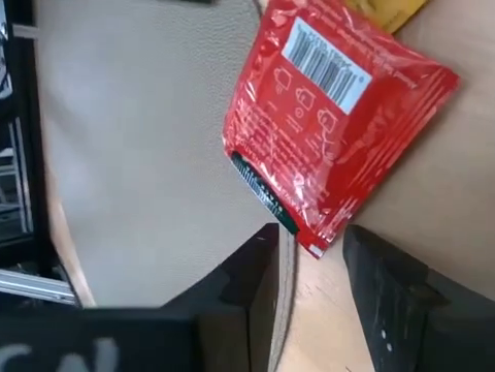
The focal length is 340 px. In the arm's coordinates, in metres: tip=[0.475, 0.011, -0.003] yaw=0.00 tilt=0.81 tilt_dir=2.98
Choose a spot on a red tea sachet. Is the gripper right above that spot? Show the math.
Red tea sachet: at (330, 114)
Spot straight below the gripper: (318, 242)
Gap right in the image ≈ 0.009 m
Gap up in the image ≈ 0.041 m
Image right, in the arm's axes = (cos(yaw), sin(yaw)) = (cos(0.00), sin(0.00)) = (1.000, 0.000)
Image up, in the arm's axes = (-sin(yaw), cos(yaw)) = (0.000, 1.000)
Move = gap right × image right + gap up × image up = 0.009 × (1.000, 0.000) + 0.041 × (0.000, 1.000) = (0.009, 0.041) m
New position = tip + move = (0.475, 0.011) + (0.009, 0.041) = (0.484, 0.052) m
Distance to move = √(0.009² + 0.041²) = 0.042 m
Lined up (within 0.02 m)? 0.042 ≥ 0.02, so no
